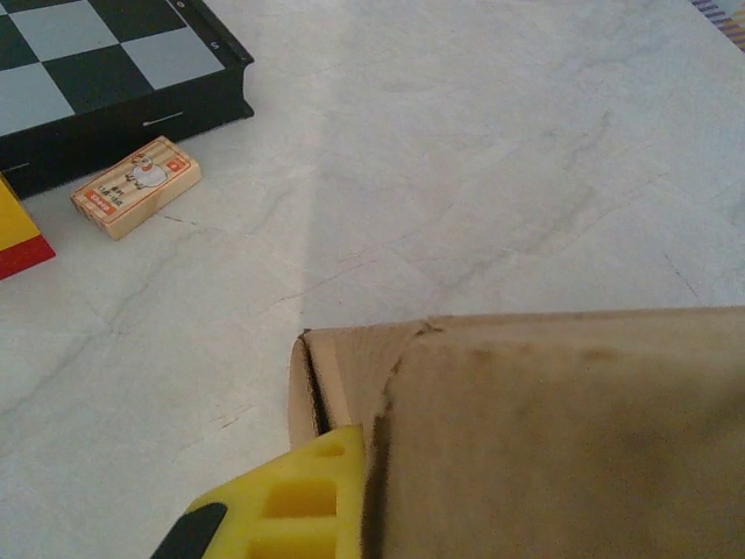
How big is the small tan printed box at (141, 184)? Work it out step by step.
Physical size ≈ 6.0 cm
Edges: (89, 220), (186, 155)
Size in pixels = √((186 − 89)² + (220 − 155)²) = 117 px
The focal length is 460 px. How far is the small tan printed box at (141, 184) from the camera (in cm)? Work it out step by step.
Distance from the camera = focal length × physical size ÷ size in pixels = 460 × 6.0 ÷ 117 = 23.6 cm
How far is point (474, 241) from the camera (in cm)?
28.4
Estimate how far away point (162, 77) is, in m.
0.241
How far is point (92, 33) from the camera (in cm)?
24.5
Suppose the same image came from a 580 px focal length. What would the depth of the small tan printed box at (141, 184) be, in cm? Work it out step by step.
Distance from the camera = focal length × physical size ÷ size in pixels = 580 × 6.0 ÷ 117 = 29.7 cm
